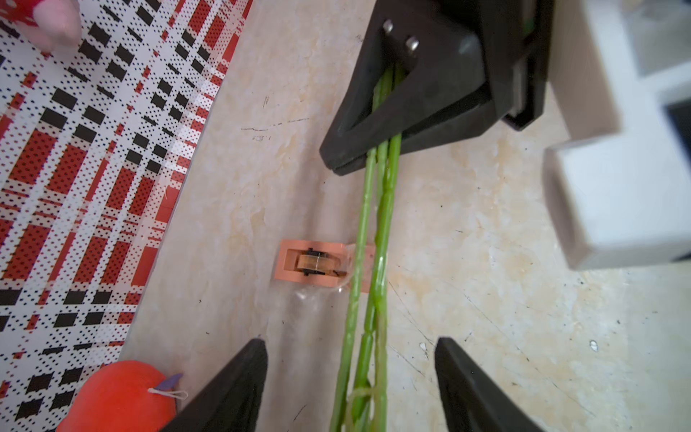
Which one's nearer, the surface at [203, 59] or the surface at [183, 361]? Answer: The surface at [183, 361].
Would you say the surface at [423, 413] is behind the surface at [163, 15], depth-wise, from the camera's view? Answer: Nope.
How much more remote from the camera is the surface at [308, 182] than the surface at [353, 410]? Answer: Approx. 11.0 inches.
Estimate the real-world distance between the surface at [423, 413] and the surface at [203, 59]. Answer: Approx. 26.7 inches.
